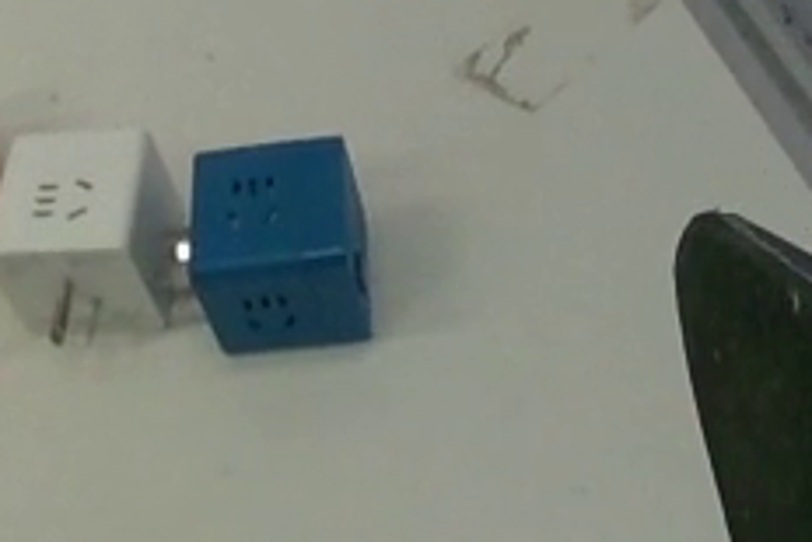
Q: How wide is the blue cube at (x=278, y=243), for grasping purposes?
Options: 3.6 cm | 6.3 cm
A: 6.3 cm
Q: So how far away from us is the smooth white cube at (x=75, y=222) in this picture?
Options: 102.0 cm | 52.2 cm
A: 52.2 cm
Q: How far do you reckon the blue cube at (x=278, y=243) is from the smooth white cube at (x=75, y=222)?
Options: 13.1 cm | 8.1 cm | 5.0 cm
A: 8.1 cm
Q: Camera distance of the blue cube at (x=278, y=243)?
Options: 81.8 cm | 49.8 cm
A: 49.8 cm
